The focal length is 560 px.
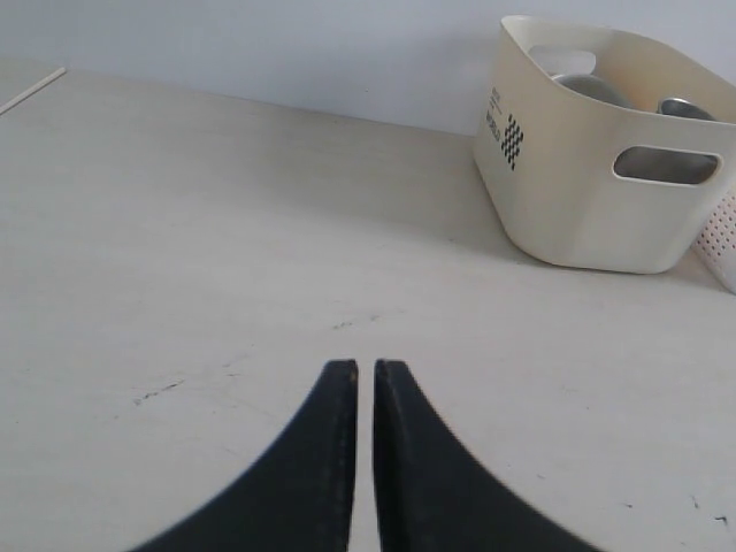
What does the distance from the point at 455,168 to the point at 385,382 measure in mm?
507

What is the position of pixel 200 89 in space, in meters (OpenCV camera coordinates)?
(-0.191, -0.186, 0.658)

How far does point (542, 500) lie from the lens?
0.29 metres

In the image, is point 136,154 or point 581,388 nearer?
point 581,388

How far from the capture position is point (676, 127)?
381mm

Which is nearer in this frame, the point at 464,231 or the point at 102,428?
the point at 102,428

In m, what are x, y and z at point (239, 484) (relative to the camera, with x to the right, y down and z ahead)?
(-0.016, 0.029, 0.071)

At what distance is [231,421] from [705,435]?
280 millimetres

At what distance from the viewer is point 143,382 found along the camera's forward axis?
1.048ft

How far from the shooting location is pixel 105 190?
46.7 cm

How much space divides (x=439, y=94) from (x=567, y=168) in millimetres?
261

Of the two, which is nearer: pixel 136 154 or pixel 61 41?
pixel 136 154

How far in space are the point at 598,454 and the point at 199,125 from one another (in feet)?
1.54

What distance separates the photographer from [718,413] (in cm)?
36.0

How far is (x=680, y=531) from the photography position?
0.29 m

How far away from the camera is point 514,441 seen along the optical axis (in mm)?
321

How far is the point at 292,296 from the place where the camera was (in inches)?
15.49

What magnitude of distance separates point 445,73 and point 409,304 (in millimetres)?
326

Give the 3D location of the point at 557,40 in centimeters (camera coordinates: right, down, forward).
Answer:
(19.5, -21.4, 58.2)

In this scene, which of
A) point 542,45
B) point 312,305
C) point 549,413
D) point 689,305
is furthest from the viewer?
point 542,45

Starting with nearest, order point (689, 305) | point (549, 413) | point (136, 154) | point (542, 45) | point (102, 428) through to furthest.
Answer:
1. point (102, 428)
2. point (549, 413)
3. point (689, 305)
4. point (136, 154)
5. point (542, 45)

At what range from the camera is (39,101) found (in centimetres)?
57.8

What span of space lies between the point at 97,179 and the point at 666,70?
52.8 cm
